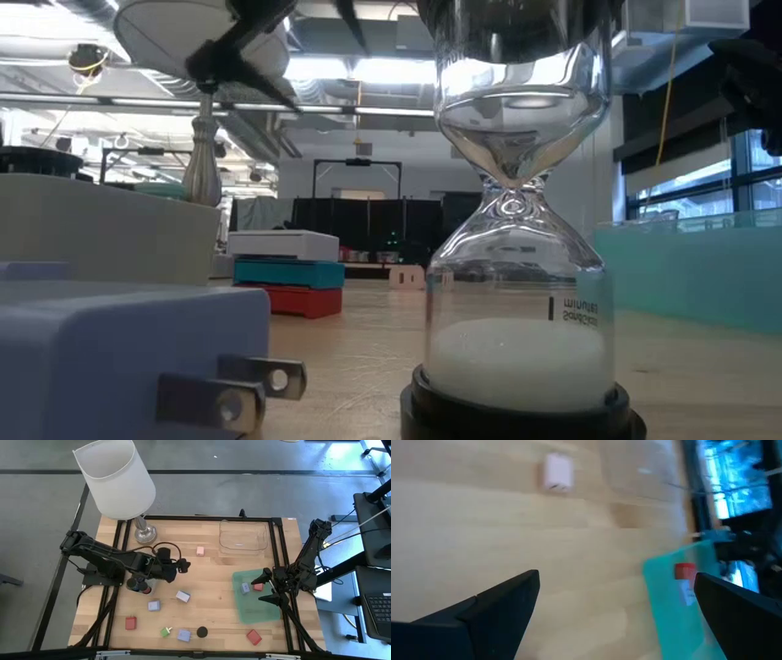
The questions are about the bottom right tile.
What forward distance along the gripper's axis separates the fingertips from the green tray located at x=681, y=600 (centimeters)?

24.2

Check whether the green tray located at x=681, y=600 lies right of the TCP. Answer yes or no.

yes

